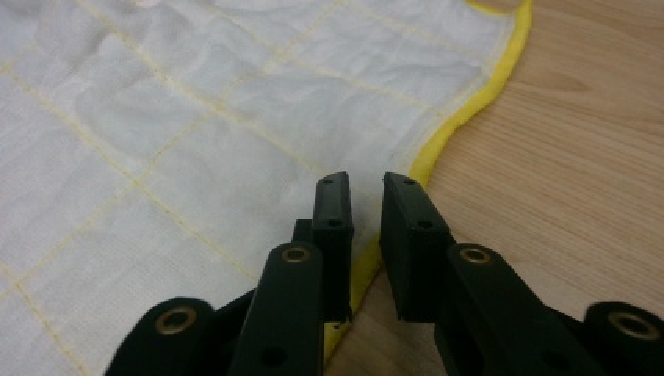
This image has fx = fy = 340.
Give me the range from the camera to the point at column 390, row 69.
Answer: 15.7 cm.
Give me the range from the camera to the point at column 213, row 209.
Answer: 12.2 cm.
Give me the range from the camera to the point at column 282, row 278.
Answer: 6.3 cm.
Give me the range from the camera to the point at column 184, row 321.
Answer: 5.9 cm.
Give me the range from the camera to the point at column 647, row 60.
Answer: 15.9 cm.
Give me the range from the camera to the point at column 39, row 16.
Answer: 18.1 cm.
